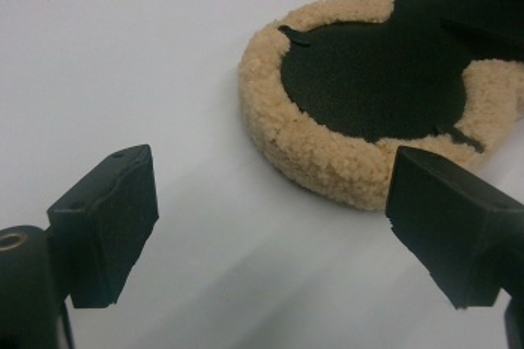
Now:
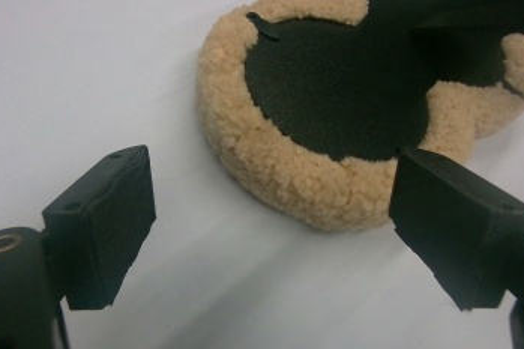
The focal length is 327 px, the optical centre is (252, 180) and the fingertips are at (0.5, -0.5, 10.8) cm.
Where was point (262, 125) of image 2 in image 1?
[299, 117]
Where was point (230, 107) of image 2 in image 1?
[269, 105]
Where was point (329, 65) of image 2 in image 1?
[360, 61]
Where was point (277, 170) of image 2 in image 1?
[315, 154]
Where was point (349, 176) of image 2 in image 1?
[384, 154]
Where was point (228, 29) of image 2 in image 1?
[263, 42]
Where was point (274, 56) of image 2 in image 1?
[306, 59]
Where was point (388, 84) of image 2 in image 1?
[419, 71]
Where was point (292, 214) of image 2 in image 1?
[334, 197]
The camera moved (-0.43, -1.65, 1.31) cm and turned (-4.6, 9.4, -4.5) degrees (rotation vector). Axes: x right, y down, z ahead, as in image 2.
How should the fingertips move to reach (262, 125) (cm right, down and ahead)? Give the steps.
Match in image 1: (299, 117)
Lens distortion: small
Corrected for the turn = (299, 117) rotated by (4.6, -9.4, 4.5) degrees = (251, 92)
Disparity in y = 92 - 125 = -33 px
Pixels from centre = 92 - 180 = -88 px
Depth = (focal length × move down - pixels from centre × move ahead) / disparity = (327 × (-1.65) - (-88) × 1.31) / (-33) = (-539.55 - (-115.28)) / (-33) = -424.27 / (-33) = 12.9 cm
Right of the camera = (x - centre x) × depth / focal length = (262 - 252) × 12.9 / 327 = 0.4 cm
Down from the camera = (y - centre y) × depth / focal length = (125 - 180) × 12.9 / 327 = -2.2 cm
From the fingertips = (right, down, depth) - fingertips = (0.4, -2.2, 12.9) - (0.5, -0.5, 10.8) = (-0.1, -1.7, 2.1) cm
If I closed now, would that point be between the fingertips? no
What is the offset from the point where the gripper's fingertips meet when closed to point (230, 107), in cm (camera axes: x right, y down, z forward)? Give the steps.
Match in image 1: (269, 105)
Lens distortion: small
Corrected for the turn = (269, 105) rotated by (4.6, -9.4, 4.5) degrees = (222, 76)
Disparity in y = 76 - 107 = -31 px
Pixels from centre = 76 - 180 = -104 px
Depth = (focal length × move down - pixels from centre × move ahead) / disparity = (327 × (-1.65) - (-104) × 1.31) / (-31) = (-539.55 - (-136.24)) / (-31) = -403.31 / (-31) = 13.0 cm
Right of the camera = (x - centre x) × depth / focal length = (230 - 252) × 13.0 / 327 = -0.9 cm
Down from the camera = (y - centre y) × depth / focal length = (107 - 180) × 13.0 / 327 = -2.9 cm
From the fingertips = (right, down, depth) - fingertips = (-0.9, -2.9, 13.0) - (0.5, -0.5, 10.8) = (-1.4, -2.4, 2.2) cm
If I closed now, would that point be between the fingertips? no
